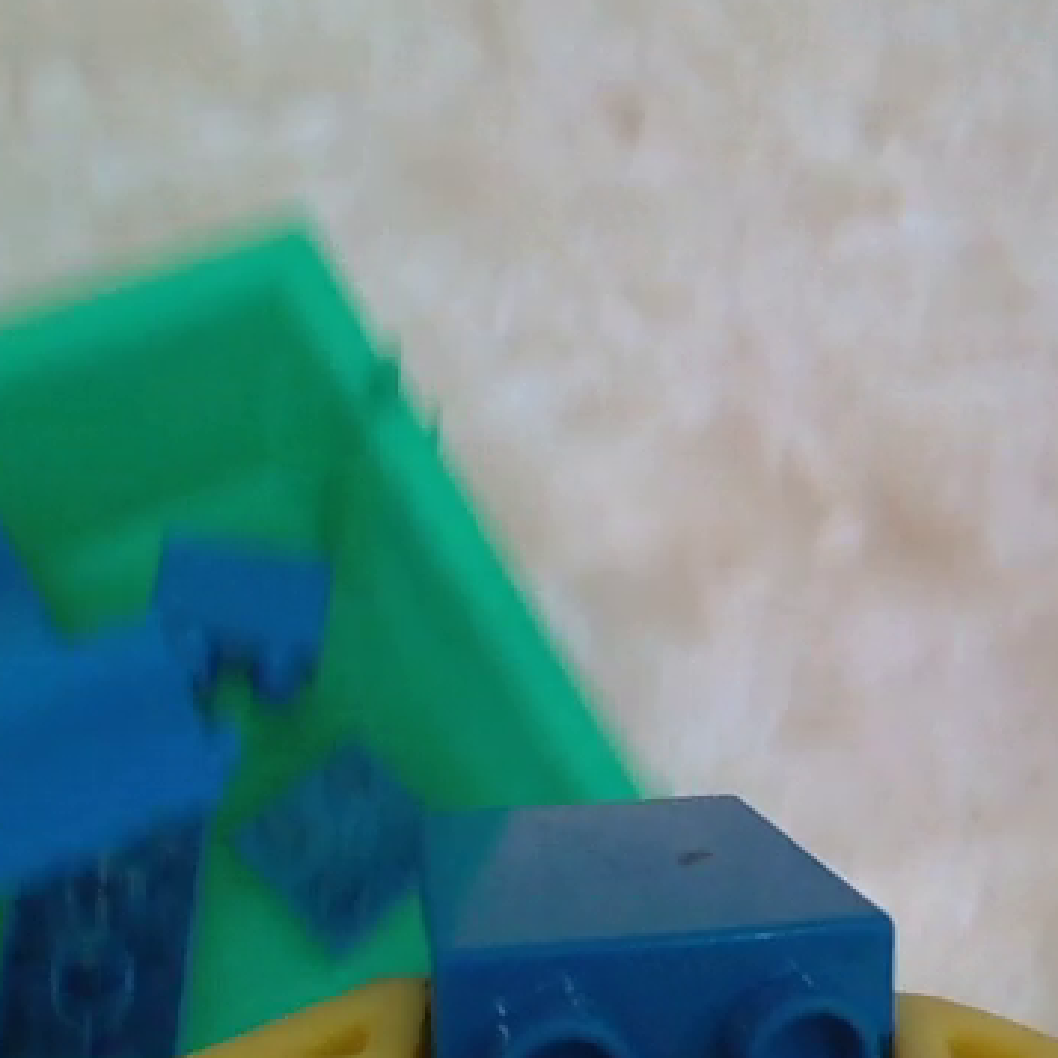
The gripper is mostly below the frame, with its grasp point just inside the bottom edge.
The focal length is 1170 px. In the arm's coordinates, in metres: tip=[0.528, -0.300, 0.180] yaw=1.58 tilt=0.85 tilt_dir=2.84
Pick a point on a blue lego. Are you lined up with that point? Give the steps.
Blue lego: at (664, 988)
Spot straight below the gripper: (659, 1051)
Offset right in the image ≈ -0.006 m
Offset up in the image ≈ 0.004 m
Image right, in the arm's axes = (cos(yaw), sin(yaw)) = (cos(1.58), sin(1.58)) = (-0.009, 1.000)
Image up, in the arm's axes = (-sin(yaw), cos(yaw)) = (-1.000, -0.009)
Move = offset right · image right + offset up · image up = -0.006 · (-0.009, 1.000) + 0.004 · (-1.000, -0.009) = (-0.004, -0.006) m
Goal = tip + move = (0.528, -0.300) + (-0.004, -0.006) = (0.524, -0.306) m
Length of the move = √((-0.004)² + (-0.006)²) = 0.007 m
Lined up (within 0.02 m)? 0.007 < 0.02, so yes
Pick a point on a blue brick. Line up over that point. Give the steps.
Blue brick: at (334, 839)
Spot straight below the gripper: (659, 1051)
Offset right in the image ≈ -0.018 m
Offset up in the image ≈ 0.037 m
Image right, in the arm's axes = (cos(yaw), sin(yaw)) = (cos(1.58), sin(1.58)) = (-0.009, 1.000)
Image up, in the arm's axes = (-sin(yaw), cos(yaw)) = (-1.000, -0.009)
Move = offset right · image right + offset up · image up = -0.018 · (-0.009, 1.000) + 0.037 · (-1.000, -0.009) = (-0.037, -0.018) m
Goal = tip + move = (0.528, -0.300) + (-0.037, -0.018) = (0.491, -0.318) m
Length of the move = √((-0.037)² + (-0.018)²) = 0.041 m
Already lined up (within 0.02 m)? 0.041 ≥ 0.02, so no
